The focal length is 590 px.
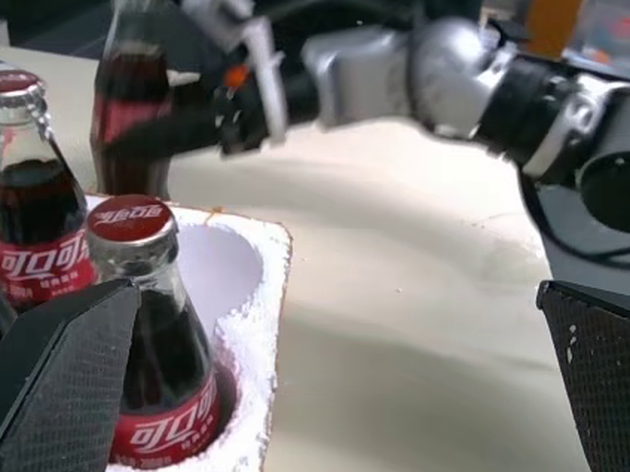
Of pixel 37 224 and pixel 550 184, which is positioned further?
pixel 550 184

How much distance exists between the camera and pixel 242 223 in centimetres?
31.1

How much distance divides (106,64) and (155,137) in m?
0.056

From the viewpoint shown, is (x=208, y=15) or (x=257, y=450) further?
(x=208, y=15)

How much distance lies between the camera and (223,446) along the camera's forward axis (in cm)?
21.5

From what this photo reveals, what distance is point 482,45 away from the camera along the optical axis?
338 mm

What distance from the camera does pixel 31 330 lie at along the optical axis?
0.073m

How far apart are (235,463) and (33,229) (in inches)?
5.53

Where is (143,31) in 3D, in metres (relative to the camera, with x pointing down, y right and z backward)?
(-0.122, -0.103, -0.348)

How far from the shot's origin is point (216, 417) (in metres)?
0.231

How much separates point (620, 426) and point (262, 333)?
0.189 meters

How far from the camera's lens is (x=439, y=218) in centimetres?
52.1

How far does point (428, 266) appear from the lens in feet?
1.517

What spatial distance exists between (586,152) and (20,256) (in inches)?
11.73

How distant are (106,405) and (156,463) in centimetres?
14.7

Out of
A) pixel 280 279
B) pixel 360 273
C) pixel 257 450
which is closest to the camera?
pixel 257 450

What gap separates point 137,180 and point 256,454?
0.757 feet

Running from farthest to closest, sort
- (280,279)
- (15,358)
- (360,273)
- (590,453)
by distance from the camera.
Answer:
1. (360,273)
2. (280,279)
3. (590,453)
4. (15,358)

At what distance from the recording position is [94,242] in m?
0.178

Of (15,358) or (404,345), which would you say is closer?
(15,358)

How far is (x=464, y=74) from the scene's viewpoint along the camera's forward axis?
333 mm

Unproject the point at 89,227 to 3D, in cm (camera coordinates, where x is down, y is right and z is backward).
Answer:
(-0.2, -7.0, -17.9)

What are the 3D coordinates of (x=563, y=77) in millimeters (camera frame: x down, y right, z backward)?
(-89, 139, -338)
